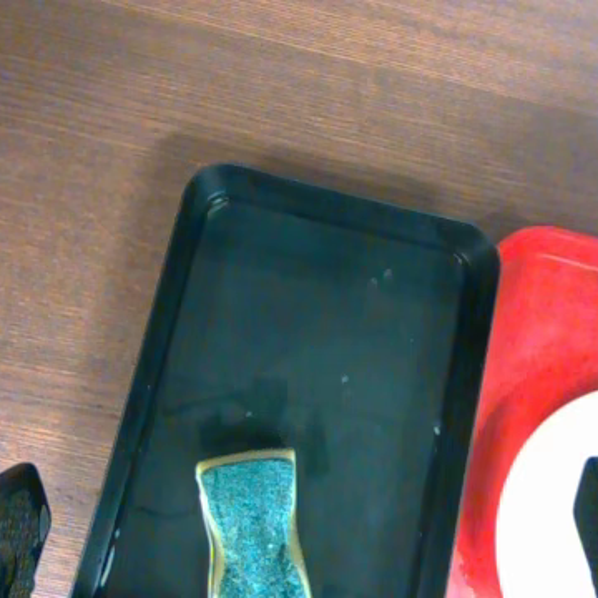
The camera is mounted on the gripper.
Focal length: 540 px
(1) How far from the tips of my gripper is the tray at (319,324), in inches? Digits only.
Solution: 9.6
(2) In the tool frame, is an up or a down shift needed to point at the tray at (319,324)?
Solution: down
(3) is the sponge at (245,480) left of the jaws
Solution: yes
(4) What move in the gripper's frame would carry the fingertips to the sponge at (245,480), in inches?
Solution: 1.5 to the left; 5.6 down; 5.8 forward
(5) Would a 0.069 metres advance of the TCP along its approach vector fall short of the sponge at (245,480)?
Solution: yes
